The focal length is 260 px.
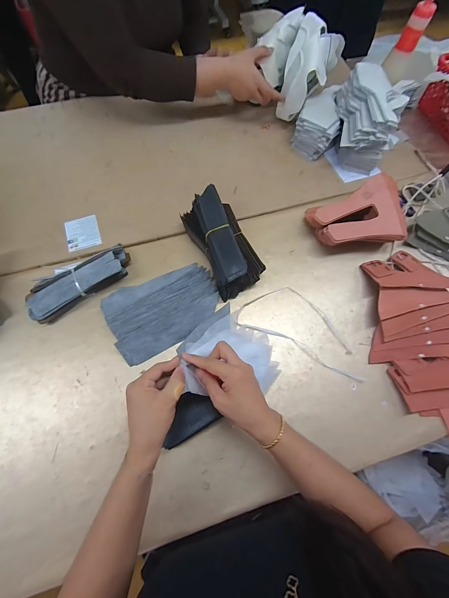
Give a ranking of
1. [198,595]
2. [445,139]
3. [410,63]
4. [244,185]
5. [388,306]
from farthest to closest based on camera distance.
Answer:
[410,63] > [445,139] > [244,185] > [388,306] > [198,595]

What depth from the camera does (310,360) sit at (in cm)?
50.3

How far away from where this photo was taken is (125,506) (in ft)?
0.986

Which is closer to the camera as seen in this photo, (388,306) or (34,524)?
(34,524)

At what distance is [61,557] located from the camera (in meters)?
0.372

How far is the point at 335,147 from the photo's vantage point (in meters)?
0.688

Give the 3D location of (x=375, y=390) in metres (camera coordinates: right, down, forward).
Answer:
(0.271, 0.164, 0.485)

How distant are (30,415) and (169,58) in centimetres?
78.6

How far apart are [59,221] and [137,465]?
0.539 m

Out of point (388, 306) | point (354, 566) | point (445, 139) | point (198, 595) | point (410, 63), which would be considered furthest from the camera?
point (410, 63)

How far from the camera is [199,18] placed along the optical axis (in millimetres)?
744

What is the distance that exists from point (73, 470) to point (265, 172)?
0.726m

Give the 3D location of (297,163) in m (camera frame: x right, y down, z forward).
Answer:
(0.184, -0.345, 0.674)

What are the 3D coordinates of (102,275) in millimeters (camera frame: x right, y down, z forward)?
(-237, -46, 502)

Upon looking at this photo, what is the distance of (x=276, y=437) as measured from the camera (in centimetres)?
34.3

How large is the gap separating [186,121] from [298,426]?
0.785 m

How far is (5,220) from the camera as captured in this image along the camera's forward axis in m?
0.587

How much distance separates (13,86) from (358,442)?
2667 mm

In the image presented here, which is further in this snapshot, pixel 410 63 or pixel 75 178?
pixel 410 63

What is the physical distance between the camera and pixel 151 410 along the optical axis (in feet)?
1.037

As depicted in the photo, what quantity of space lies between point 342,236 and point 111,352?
509mm

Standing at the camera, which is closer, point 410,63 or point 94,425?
point 94,425

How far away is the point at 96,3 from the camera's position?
0.538 meters
